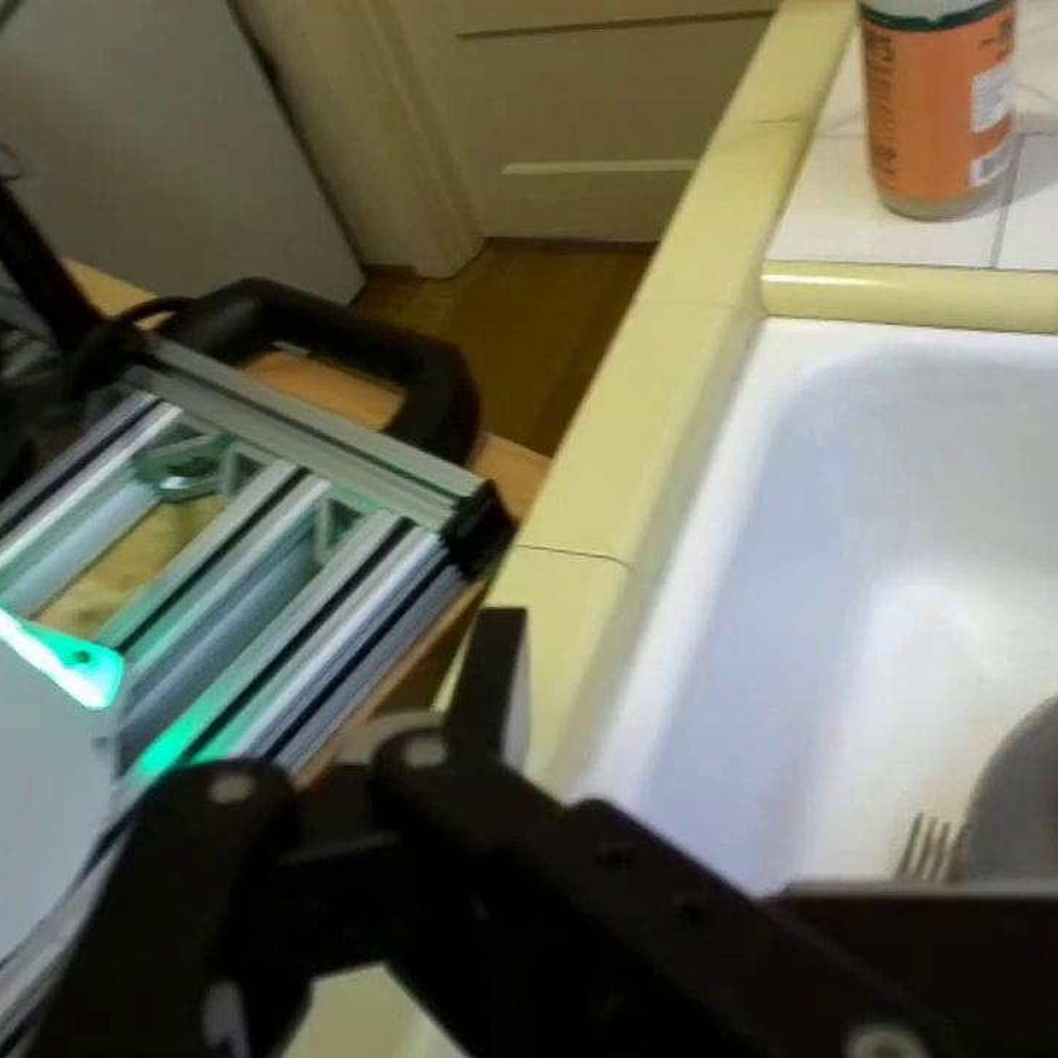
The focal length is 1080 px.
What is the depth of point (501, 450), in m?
0.54
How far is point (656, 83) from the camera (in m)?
1.80
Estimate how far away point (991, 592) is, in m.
0.57
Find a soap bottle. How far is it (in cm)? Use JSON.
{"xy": [927, 141], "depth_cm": 48.4}
